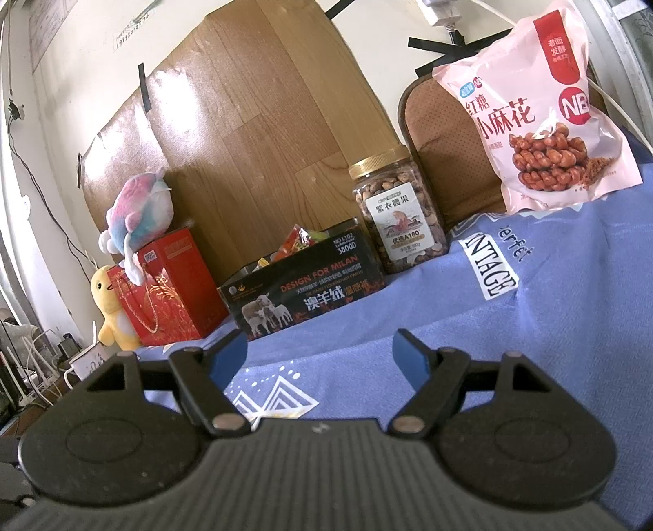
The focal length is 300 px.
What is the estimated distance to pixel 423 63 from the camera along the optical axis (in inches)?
14.67

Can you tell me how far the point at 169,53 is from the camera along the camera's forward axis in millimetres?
459

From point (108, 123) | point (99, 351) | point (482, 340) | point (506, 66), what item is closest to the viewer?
point (482, 340)

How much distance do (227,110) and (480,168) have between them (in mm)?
427

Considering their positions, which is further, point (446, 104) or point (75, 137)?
point (75, 137)

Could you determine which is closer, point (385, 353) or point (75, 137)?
point (385, 353)

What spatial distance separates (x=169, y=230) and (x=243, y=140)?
0.263 meters

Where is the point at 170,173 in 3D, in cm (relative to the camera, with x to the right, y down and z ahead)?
(-30.6, -18.4, 55.7)

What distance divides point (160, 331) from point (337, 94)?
54.3 centimetres

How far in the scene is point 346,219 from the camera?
1.651 ft

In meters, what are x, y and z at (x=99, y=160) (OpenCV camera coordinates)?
(-0.565, -0.264, 0.602)

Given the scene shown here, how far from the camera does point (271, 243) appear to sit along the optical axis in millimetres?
555

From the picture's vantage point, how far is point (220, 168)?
1.711 feet

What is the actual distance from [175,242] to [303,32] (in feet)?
1.420

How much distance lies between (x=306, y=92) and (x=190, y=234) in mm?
340

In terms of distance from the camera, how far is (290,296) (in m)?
0.373

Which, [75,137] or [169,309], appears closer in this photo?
[169,309]

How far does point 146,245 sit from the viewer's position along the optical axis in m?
0.485

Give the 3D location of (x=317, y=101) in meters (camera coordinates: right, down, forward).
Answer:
(-0.003, -0.254, 0.434)

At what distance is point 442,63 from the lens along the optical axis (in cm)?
36.2

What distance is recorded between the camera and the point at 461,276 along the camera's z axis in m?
0.281

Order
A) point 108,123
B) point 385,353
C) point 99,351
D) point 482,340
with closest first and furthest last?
point 482,340 < point 385,353 < point 99,351 < point 108,123

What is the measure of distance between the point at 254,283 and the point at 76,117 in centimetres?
78.5
